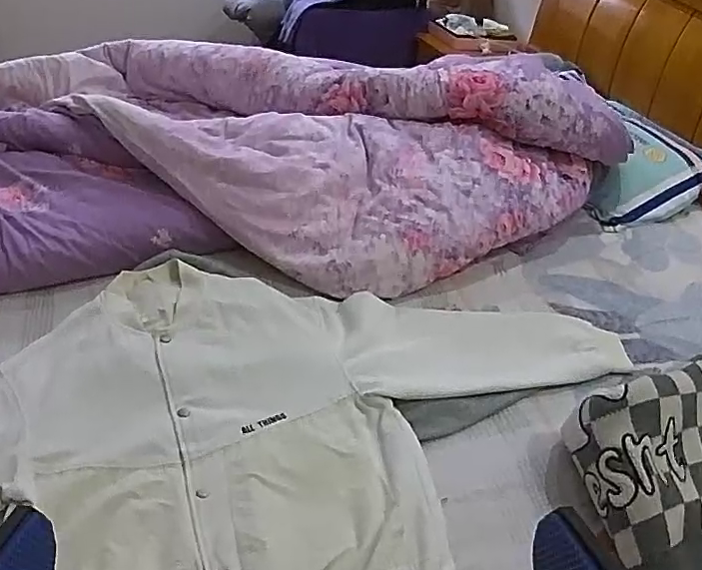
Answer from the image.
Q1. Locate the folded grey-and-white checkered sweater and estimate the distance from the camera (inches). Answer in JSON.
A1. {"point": [674, 477], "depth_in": 25.9}

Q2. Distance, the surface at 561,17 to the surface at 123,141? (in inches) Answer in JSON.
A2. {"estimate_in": 57.9}

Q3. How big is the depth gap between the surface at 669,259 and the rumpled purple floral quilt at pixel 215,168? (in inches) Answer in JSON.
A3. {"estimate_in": 6.9}

